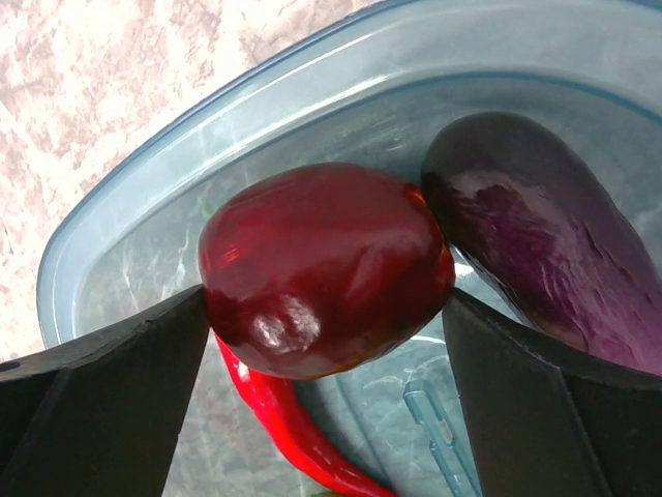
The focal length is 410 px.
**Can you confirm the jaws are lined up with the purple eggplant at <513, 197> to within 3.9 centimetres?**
no

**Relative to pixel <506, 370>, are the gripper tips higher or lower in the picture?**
higher

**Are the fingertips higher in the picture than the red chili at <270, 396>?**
yes

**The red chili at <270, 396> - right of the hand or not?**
no

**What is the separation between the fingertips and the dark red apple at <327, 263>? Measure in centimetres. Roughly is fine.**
4 centimetres

